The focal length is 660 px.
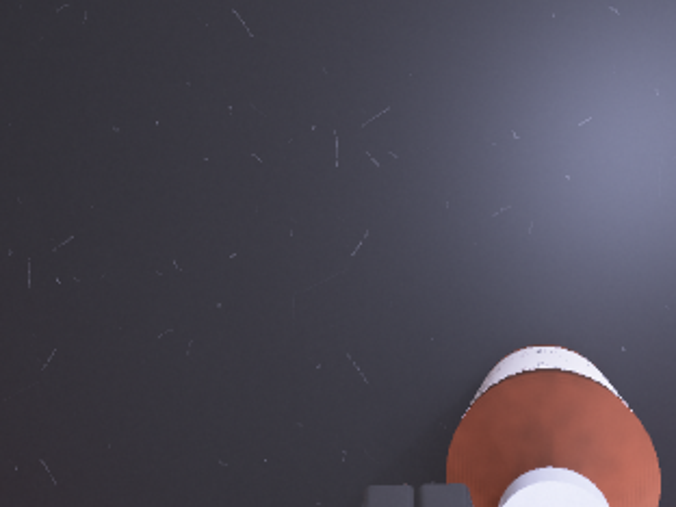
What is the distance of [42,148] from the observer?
16.59 inches

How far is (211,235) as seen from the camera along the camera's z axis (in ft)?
1.266

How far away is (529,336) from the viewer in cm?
33.0

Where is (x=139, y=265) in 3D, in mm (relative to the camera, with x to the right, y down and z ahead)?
(-114, 8, 398)

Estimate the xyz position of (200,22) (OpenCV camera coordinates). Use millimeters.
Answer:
(-77, -130, 395)

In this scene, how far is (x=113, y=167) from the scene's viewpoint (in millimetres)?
407

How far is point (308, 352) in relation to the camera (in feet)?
1.196

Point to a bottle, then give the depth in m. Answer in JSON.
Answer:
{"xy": [555, 505], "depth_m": 0.150}

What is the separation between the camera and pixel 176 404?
1.268 ft

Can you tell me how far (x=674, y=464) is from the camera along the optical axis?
1.000ft

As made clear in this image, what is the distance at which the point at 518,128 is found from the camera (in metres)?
0.338
